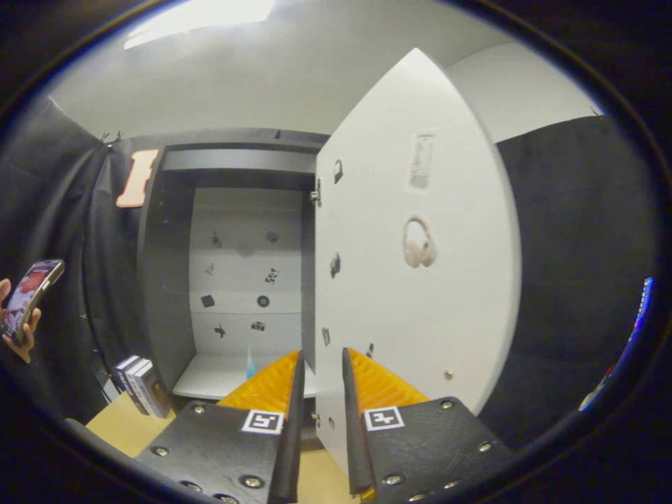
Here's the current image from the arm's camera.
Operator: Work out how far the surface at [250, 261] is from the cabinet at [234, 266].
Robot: 5.6 cm
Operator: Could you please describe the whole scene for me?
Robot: A gripper with two orange and black fingers is held in front of a cabinet whose white door stands open, with small pictures or stickers on the door and the back panel. Dark curtains hang on both sides, and some books stand at the lower left. At the left edge, someone's hand is holding a phone.
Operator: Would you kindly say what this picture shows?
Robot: It shows a wide-angle view from a gripper facing an open cabinet with a dark frame and a white door, surrounded by black curtains.
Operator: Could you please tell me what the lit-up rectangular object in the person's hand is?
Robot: A mobile phone.
